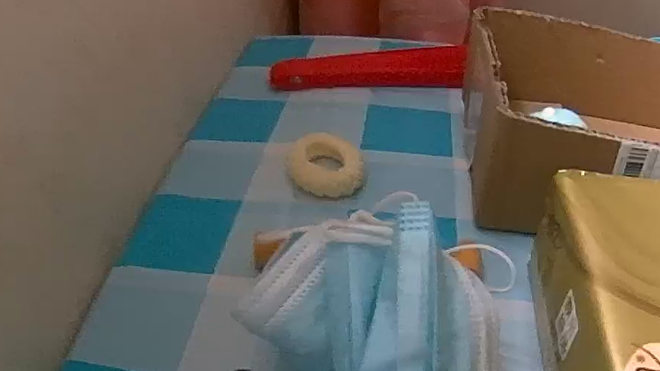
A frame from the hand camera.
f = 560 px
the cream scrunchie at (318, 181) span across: 1.7 in
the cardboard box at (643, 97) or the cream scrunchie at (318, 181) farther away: the cardboard box
